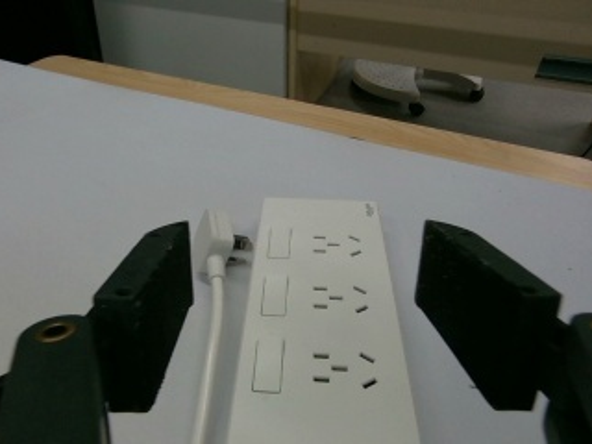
[INFO] the strip at (324,333) z distance from camera: 8.4 in
[INFO] measured depth of pixel (289,320): 8.6 in
[INFO] extra camera distance pixel (535,191) compared to pixel (150,357): 11.1 in
[INFO] measured distance the strip at (324,333) to pixel (535,191): 9.9 in
[INFO] nearer item, pixel (563,84) vs pixel (450,296): pixel (450,296)
[INFO] camera proximity pixel (137,322) vs pixel (361,178): pixel (137,322)
[INFO] d(pixel (150,357), pixel (137,322)): 0.4 in
